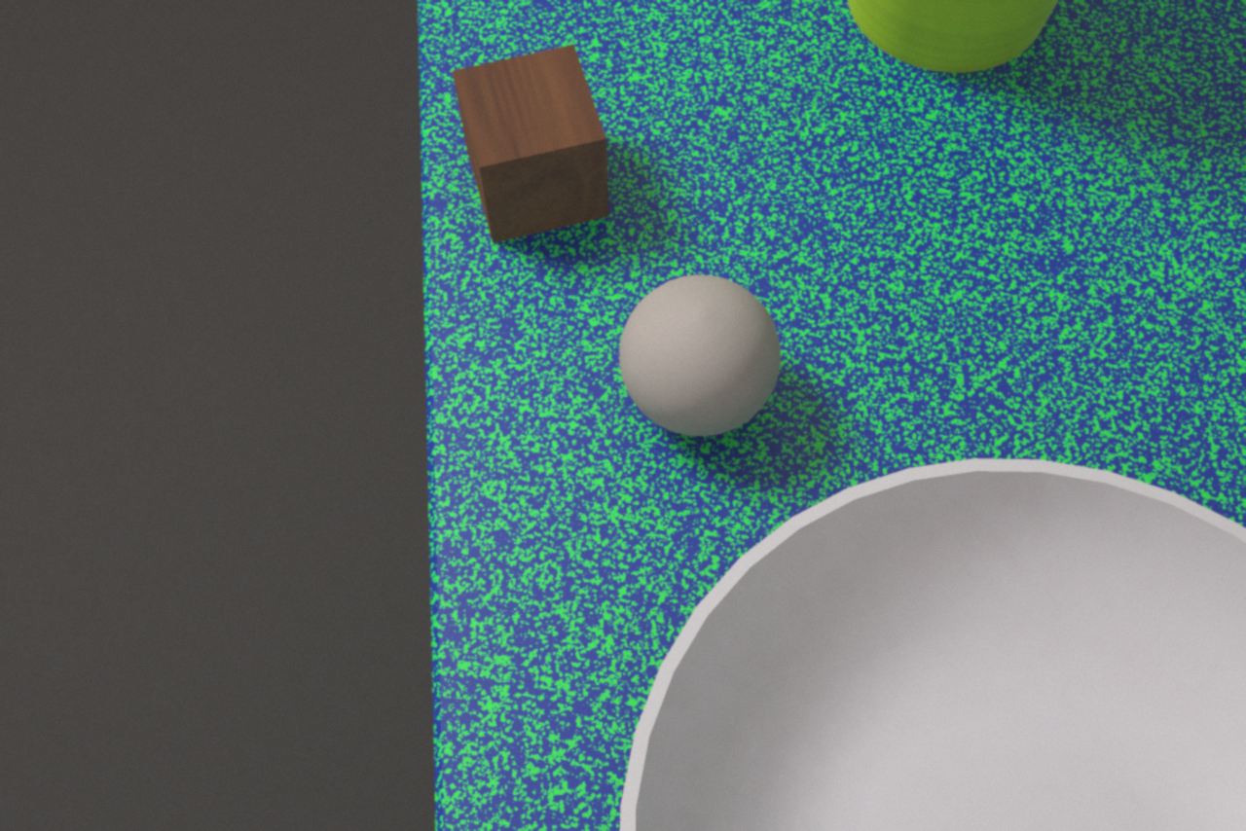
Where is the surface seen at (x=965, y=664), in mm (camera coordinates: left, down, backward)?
(-79, 57, -302)

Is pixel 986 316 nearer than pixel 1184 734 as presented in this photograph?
No

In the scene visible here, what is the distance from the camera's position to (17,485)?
3.508ft

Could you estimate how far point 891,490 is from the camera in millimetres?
286

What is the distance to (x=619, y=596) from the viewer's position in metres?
0.316

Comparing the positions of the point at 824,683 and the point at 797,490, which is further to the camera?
the point at 797,490

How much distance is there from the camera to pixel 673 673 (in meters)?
0.267

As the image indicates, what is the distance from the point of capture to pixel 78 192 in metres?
1.206

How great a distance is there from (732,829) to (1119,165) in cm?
22.1

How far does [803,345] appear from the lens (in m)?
0.347

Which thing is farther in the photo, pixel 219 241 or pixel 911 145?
pixel 219 241

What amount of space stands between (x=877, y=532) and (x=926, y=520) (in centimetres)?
1.2

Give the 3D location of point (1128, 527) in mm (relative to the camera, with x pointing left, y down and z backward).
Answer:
(-112, 25, -290)

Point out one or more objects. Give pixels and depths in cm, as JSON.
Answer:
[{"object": "block", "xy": [533, 142], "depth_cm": 33.7}]

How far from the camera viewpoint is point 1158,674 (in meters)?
0.294

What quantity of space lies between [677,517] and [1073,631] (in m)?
0.096

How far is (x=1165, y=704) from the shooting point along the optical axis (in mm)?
294

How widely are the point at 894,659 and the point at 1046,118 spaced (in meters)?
0.176
